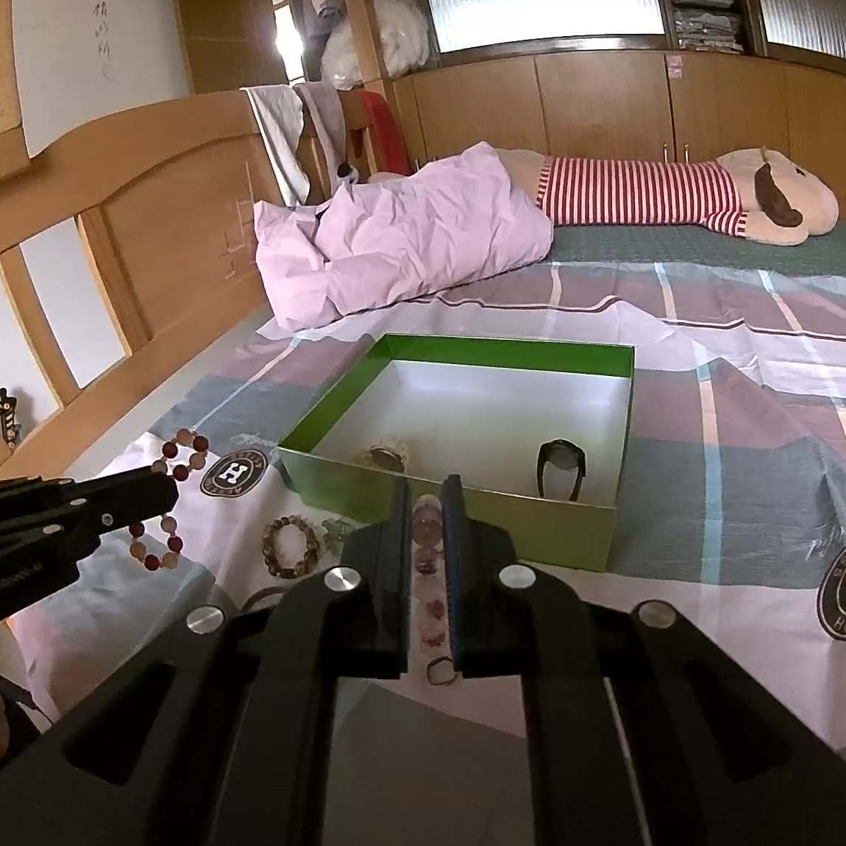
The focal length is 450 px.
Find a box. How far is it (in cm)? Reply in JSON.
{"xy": [471, 409], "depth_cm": 48.1}
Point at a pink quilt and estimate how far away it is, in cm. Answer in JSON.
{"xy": [455, 223], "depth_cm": 77.9}
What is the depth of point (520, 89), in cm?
111.2
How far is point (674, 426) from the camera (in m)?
0.398
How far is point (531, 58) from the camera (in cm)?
104.8
